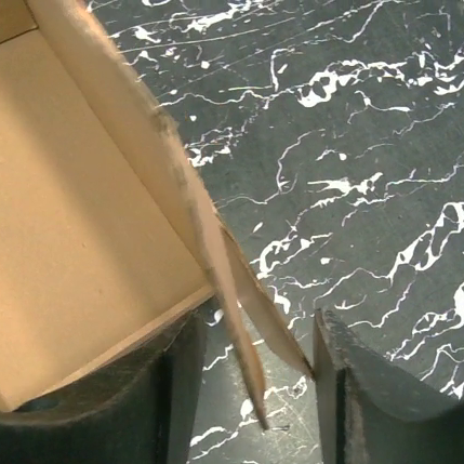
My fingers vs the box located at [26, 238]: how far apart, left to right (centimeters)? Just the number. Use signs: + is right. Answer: -17
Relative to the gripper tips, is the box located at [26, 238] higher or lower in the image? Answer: higher
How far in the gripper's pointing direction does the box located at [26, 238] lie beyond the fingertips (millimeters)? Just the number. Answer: 149
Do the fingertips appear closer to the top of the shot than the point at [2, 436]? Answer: yes
